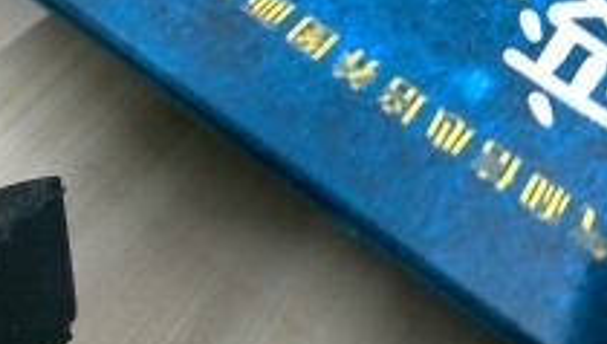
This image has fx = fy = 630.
Relative to the camera, point (267, 209) is deeper than point (47, 273) by 63 millimetres.
The distance from the camera to point (452, 186) comes out to 93 millimetres.
The range from the camera to point (111, 27) is 97 millimetres.
